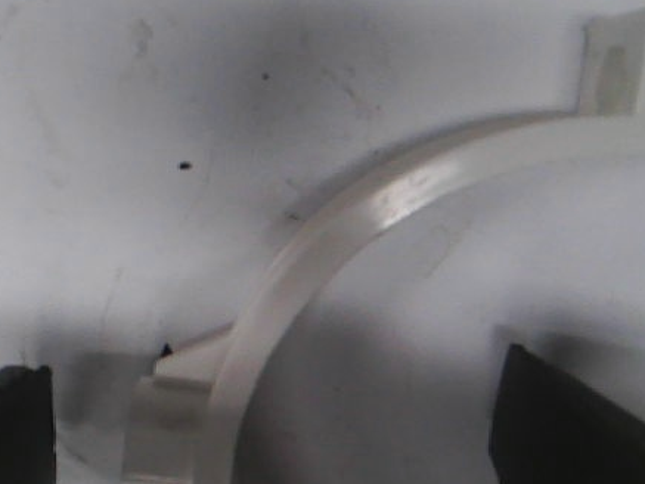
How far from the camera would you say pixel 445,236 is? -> 128 millimetres
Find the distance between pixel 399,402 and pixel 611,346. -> 39 millimetres
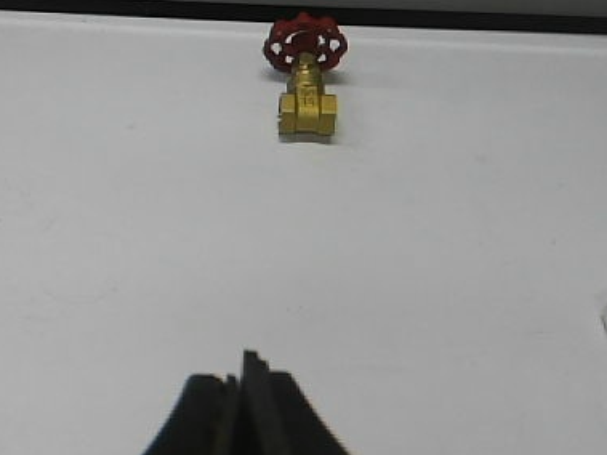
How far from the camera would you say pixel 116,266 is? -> 398 millimetres
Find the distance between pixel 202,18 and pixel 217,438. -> 490 millimetres
